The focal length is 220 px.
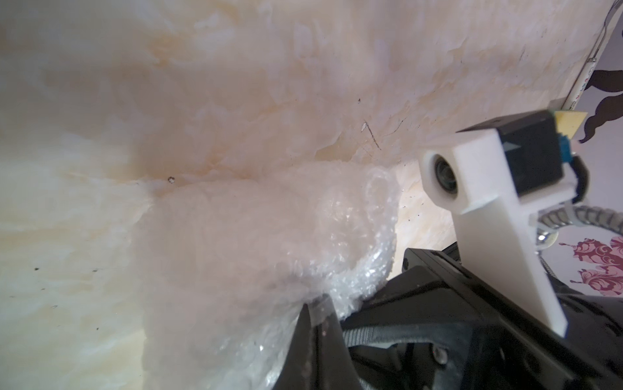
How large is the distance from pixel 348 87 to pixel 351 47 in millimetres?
24

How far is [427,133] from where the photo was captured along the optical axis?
0.23 meters

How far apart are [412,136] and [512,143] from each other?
134 mm

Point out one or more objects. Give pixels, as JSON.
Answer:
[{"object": "wrap", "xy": [234, 236]}]

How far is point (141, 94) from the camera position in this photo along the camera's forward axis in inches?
4.12

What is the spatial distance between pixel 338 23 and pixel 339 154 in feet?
0.27

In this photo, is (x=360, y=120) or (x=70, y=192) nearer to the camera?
(x=70, y=192)

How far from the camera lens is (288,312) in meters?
0.09

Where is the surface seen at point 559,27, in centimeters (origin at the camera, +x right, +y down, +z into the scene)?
(31.4, -19.9, 26.8)

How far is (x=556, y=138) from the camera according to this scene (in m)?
0.09

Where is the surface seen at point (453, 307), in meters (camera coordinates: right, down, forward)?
(0.065, 0.048, 0.102)

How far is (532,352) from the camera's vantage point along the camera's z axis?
88mm

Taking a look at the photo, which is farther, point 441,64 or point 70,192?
point 441,64

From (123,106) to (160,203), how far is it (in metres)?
0.05

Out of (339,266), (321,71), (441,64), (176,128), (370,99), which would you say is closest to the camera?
(339,266)

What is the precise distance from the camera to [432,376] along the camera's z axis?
0.10 metres

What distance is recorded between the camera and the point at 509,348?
3.73 inches

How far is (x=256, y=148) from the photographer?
14.4cm
